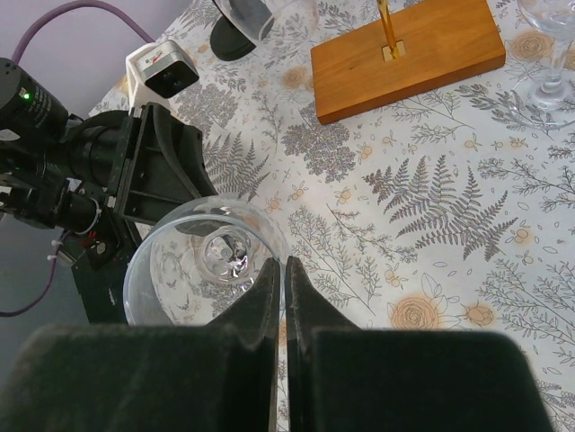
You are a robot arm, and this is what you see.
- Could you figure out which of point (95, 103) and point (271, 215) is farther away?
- I think point (95, 103).
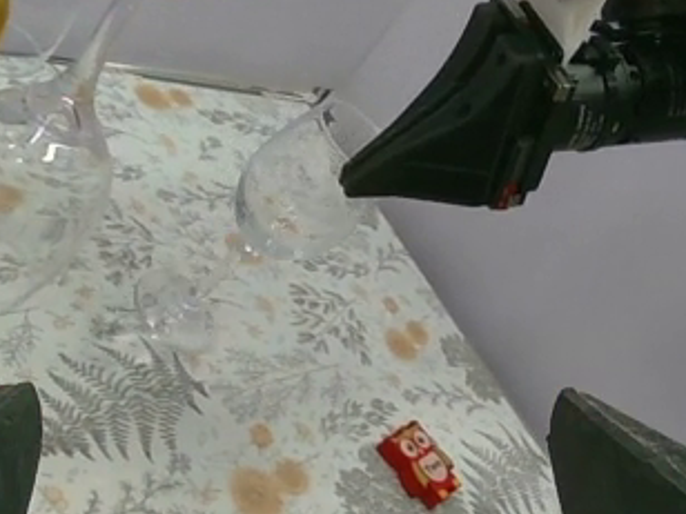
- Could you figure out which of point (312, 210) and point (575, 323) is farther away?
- I think point (575, 323).
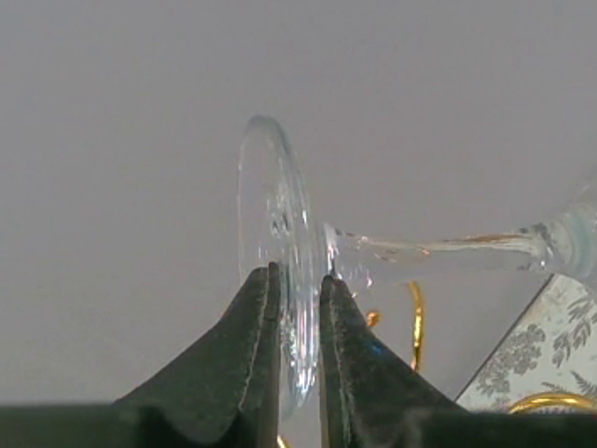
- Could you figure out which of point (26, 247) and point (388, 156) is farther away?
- I think point (388, 156).
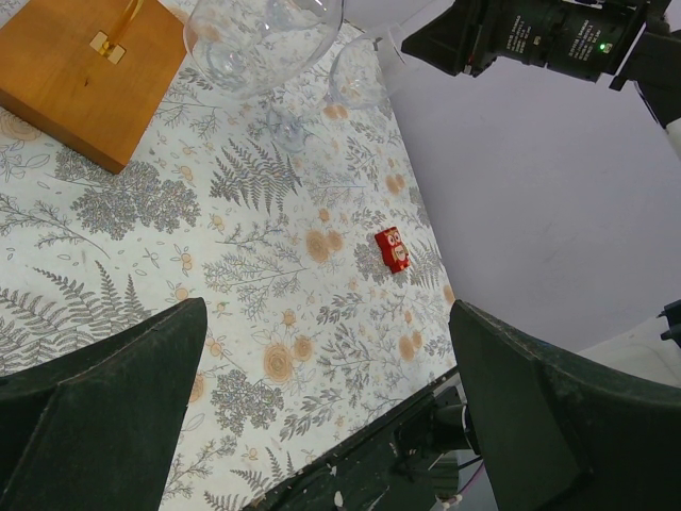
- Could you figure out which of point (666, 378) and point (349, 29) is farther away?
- I think point (349, 29).
